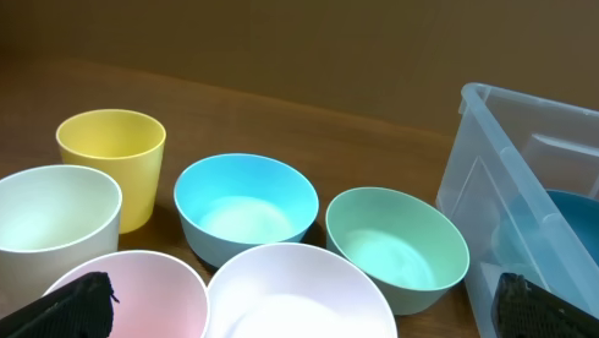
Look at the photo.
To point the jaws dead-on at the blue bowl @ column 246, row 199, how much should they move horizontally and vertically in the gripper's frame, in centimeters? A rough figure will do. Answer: 6 left; 14 down
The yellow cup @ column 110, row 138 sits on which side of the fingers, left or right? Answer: left
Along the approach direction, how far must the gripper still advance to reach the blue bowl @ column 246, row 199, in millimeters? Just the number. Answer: 257
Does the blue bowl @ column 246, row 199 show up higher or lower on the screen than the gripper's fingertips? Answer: higher
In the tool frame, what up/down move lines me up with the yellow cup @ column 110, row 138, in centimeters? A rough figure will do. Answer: 7 down
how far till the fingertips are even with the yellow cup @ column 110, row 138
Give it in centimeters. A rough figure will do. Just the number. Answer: 23
